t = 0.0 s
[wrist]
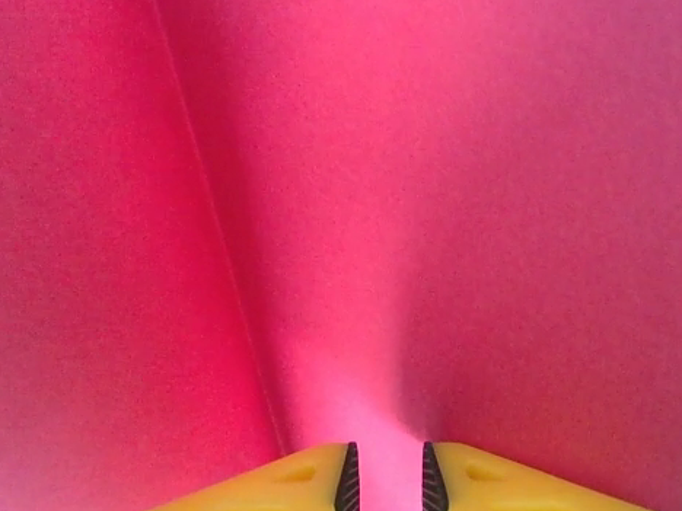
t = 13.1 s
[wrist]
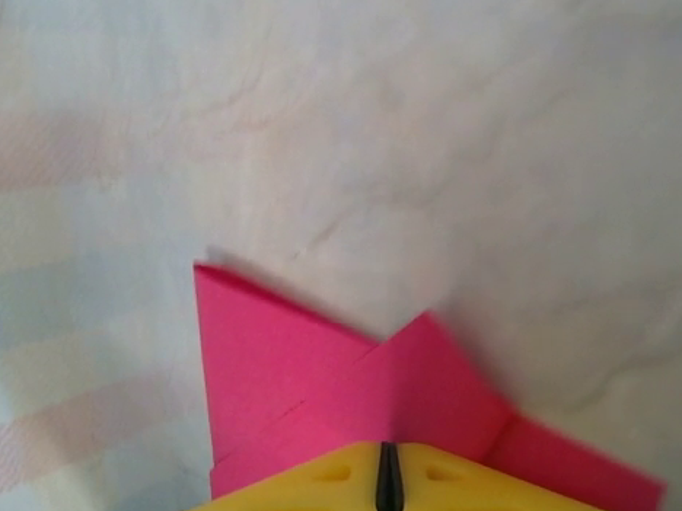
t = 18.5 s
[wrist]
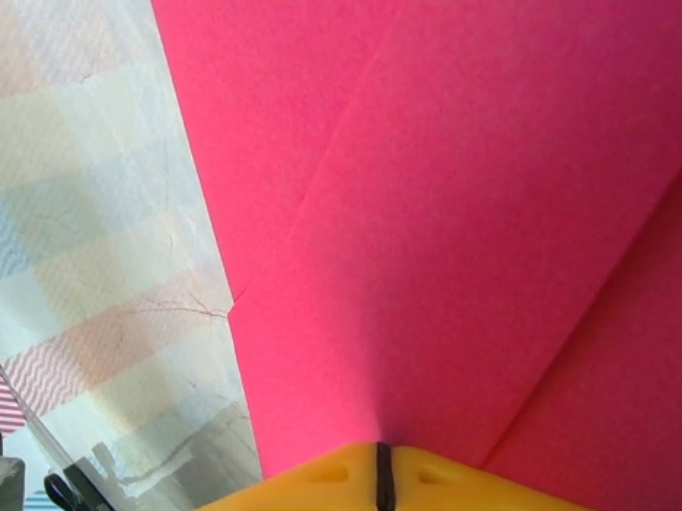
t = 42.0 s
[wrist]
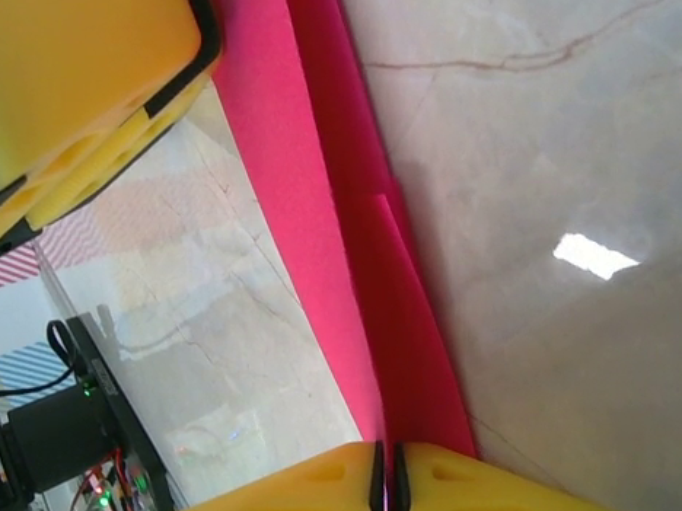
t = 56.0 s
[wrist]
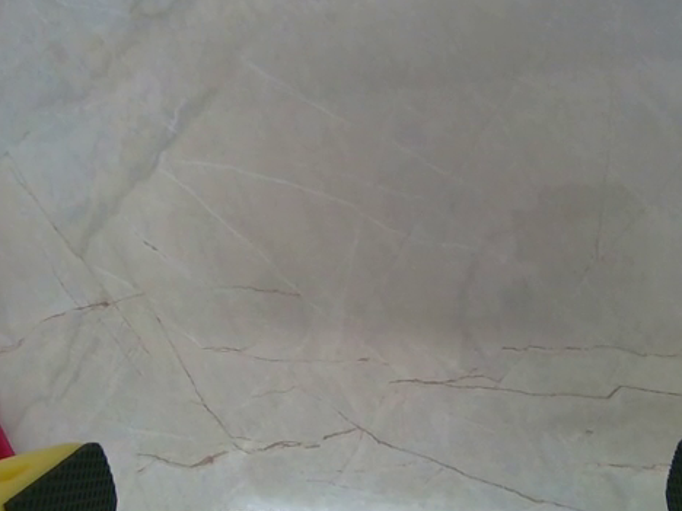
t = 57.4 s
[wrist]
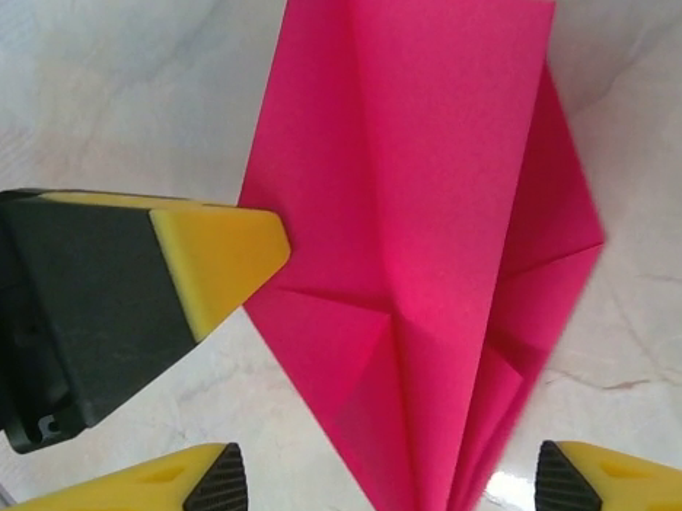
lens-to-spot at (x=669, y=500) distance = 2.6 inches
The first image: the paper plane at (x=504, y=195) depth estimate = 2.6 inches
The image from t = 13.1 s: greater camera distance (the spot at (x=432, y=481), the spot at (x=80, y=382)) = the spot at (x=80, y=382)
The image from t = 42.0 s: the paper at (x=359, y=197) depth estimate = 3.1 inches
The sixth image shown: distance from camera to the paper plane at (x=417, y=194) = 6.0 inches
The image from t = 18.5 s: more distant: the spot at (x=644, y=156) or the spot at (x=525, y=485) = the spot at (x=525, y=485)
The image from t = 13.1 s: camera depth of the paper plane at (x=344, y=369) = 3.8 inches
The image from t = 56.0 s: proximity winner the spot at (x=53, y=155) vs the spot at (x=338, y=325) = the spot at (x=338, y=325)
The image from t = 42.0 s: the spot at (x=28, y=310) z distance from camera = 26.5 inches
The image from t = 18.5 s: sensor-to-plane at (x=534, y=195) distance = 2.1 inches
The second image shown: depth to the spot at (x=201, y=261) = 5.1 inches
